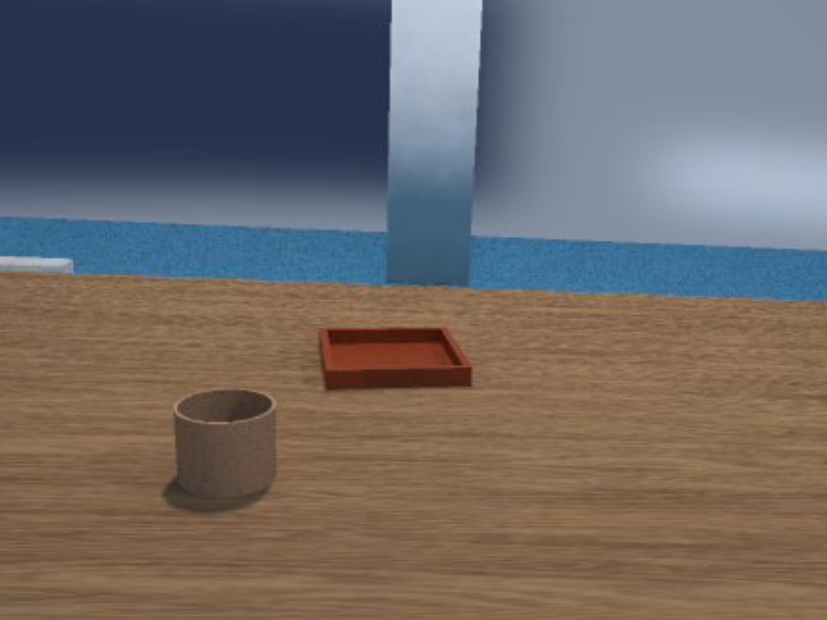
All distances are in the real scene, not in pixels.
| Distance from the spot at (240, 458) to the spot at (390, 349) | 11.8 in |
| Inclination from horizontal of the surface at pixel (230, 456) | 90° |
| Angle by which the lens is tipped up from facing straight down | 75° |
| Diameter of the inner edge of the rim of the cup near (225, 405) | 2.2 in |
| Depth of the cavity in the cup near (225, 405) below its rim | 1.7 in |
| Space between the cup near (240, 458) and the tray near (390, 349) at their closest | 5.3 in |
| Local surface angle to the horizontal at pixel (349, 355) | 0° |
